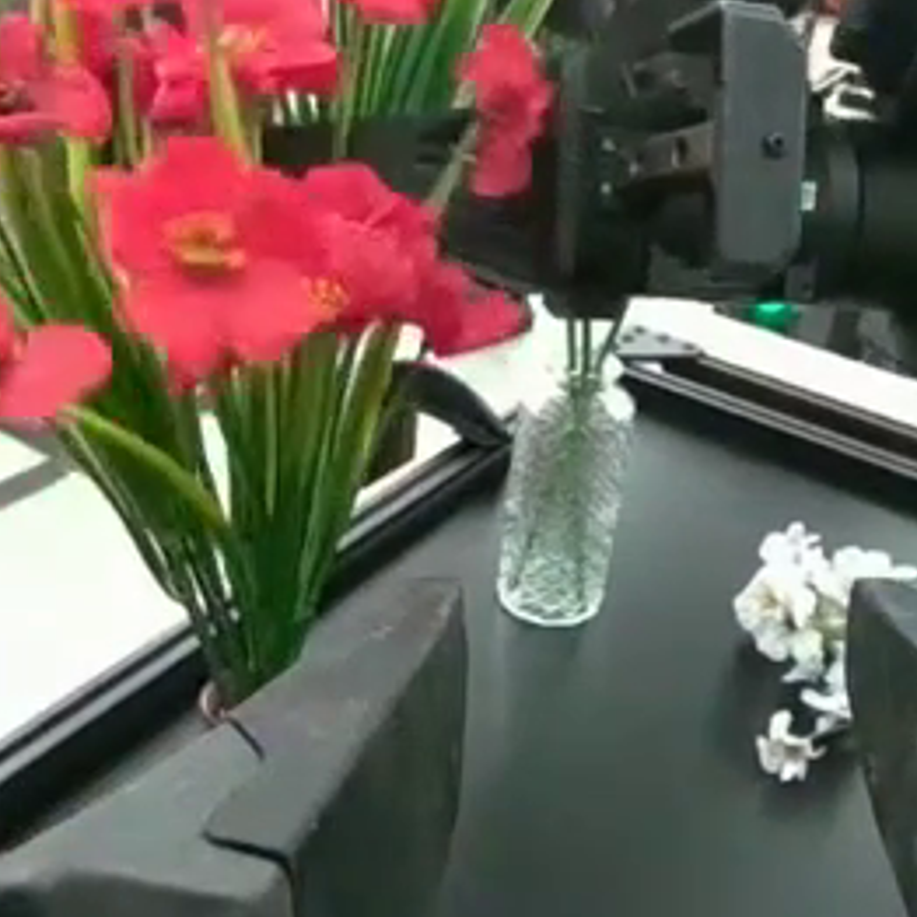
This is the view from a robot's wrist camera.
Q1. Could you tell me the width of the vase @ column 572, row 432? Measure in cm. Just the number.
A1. 5.5

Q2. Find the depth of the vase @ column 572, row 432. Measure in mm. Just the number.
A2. 521

